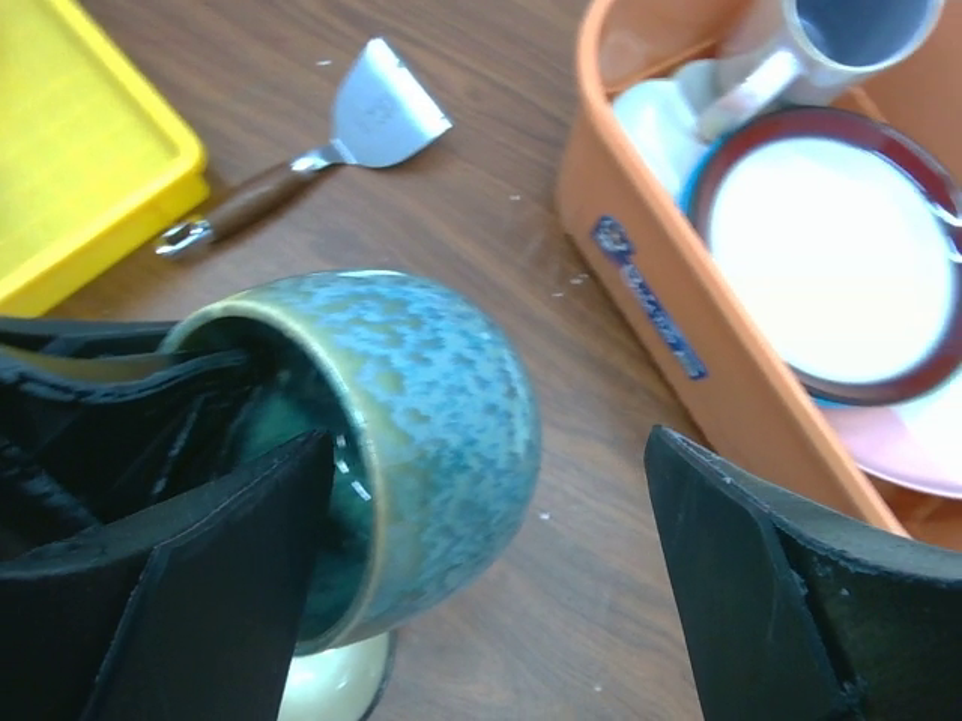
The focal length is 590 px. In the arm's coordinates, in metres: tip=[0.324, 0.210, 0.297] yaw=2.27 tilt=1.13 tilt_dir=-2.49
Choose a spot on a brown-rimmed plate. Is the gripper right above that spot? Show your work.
Brown-rimmed plate: at (834, 257)
Spot straight below the gripper: (487, 440)
Error right in the image ≈ 0.244 m
Error up in the image ≈ 0.145 m
Image right, in the arm's axes = (cos(yaw), sin(yaw)) = (cos(2.27), sin(2.27)) = (-0.644, 0.765)
Image up, in the arm's axes = (-sin(yaw), cos(yaw)) = (-0.765, -0.644)
Move = error right × image right + error up × image up = 0.244 × (-0.644, 0.765) + 0.145 × (-0.765, -0.644) = (-0.268, 0.093) m
Target = tip + move = (0.324, 0.210) + (-0.268, 0.093) = (0.056, 0.303) m
Length of the move = √((-0.268)² + 0.093²) = 0.284 m
Lined up (within 0.02 m)? 0.284 ≥ 0.02, so no
